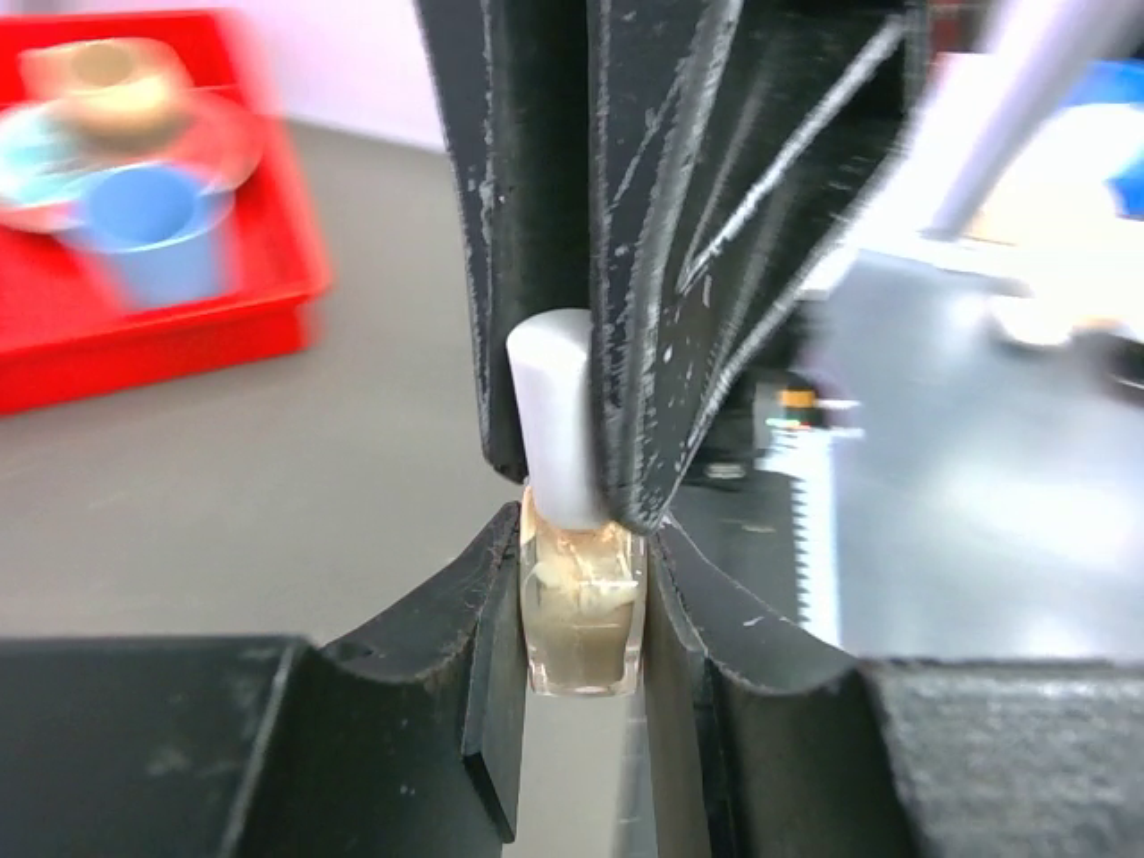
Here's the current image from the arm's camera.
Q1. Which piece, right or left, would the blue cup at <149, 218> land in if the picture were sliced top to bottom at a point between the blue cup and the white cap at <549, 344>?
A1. Left.

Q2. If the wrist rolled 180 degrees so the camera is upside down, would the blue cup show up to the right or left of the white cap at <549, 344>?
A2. Right.

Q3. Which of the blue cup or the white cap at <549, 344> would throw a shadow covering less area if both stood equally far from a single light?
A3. The white cap.

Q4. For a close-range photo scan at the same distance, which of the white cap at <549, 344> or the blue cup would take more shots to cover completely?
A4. The blue cup.

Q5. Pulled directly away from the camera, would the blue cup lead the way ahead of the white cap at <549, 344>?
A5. Yes.

